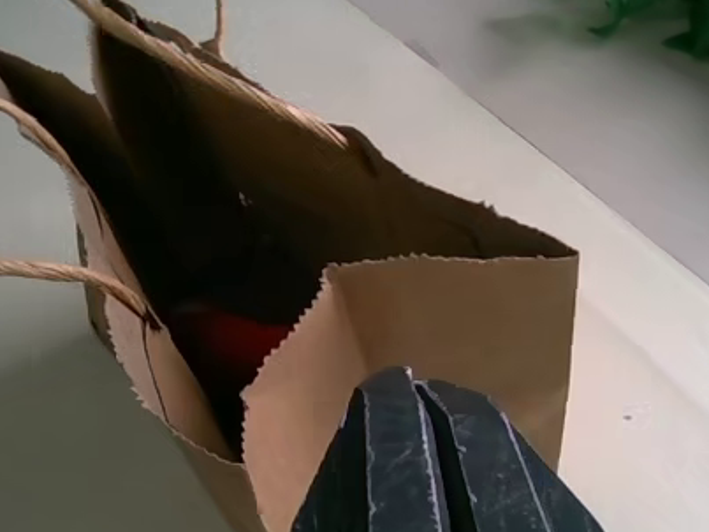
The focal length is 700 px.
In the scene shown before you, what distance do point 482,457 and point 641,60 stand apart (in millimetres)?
440

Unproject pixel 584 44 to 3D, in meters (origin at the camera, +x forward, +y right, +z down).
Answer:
(0.463, 0.151, -0.145)

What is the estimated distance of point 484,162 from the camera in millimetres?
371

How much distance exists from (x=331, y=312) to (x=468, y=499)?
8.6cm

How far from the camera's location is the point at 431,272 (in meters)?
0.152

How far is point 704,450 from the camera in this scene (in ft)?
0.824

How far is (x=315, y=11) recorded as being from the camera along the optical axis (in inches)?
19.04

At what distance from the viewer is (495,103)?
1.409ft

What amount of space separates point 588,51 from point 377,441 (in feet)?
1.456

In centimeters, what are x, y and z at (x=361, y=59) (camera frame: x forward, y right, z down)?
(44.4, 0.5, -12.9)

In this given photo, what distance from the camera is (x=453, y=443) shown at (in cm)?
7.1

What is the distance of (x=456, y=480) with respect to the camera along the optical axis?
6.6 cm

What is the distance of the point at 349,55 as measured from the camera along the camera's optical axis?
44.8 centimetres

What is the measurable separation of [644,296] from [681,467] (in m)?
0.083

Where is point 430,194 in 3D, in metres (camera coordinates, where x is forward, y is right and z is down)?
(0.166, 0.018, -0.017)

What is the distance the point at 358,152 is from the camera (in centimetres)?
17.3
